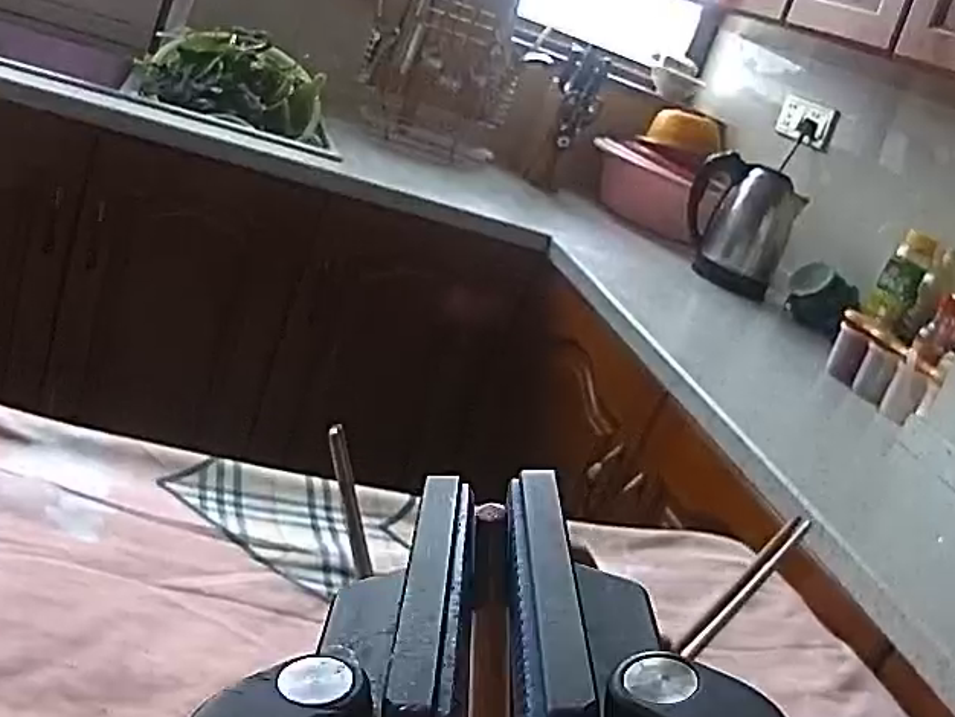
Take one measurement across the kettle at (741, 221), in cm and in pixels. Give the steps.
Real size ~ 19.6 cm
Edge pixels: (689, 198), (786, 242)
Size in pixels = sqrt((786 - 689)**2 + (242 - 198)**2) = 107 px
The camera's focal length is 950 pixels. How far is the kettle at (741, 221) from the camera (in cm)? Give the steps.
Distance from the camera = focal length * real size / size in pixels = 950 * 19.6 / 107 = 174.0 cm
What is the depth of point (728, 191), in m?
1.66
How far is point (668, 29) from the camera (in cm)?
223.4
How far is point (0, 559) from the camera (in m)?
0.46
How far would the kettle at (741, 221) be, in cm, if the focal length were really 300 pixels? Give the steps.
Distance from the camera = focal length * real size / size in pixels = 300 * 19.6 / 107 = 55.0 cm
